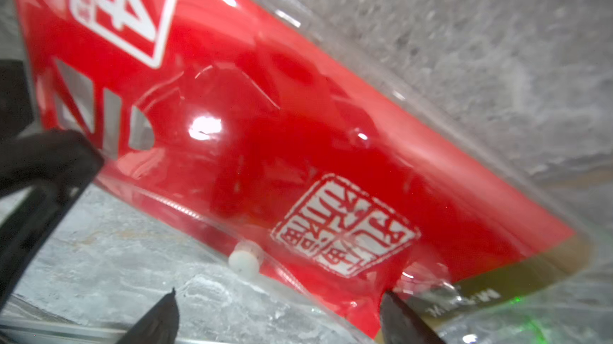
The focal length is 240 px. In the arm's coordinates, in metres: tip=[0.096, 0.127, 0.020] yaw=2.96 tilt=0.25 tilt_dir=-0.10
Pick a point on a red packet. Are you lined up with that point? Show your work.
Red packet: pixel (248, 128)
Going straight down, the gripper lands at: (279, 289)
Offset right in the image ≈ -0.009 m
Offset up in the image ≈ 0.066 m
Image right, in the arm's axes = (cos(yaw), sin(yaw)) = (cos(2.96), sin(2.96)) = (-0.984, 0.181)
Image up, in the arm's axes = (-sin(yaw), cos(yaw)) = (-0.181, -0.984)
Move = offset right · image right + offset up · image up = -0.009 · (-0.984, 0.181) + 0.066 · (-0.181, -0.984) = (-0.003, -0.067) m
New position = tip + move = (0.096, 0.127) + (-0.003, -0.067) = (0.093, 0.060) m
Distance to move = √((-0.003)² + (-0.067)²) = 0.067 m
Lined up (within 0.02 m)? 0.067 ≥ 0.02, so no
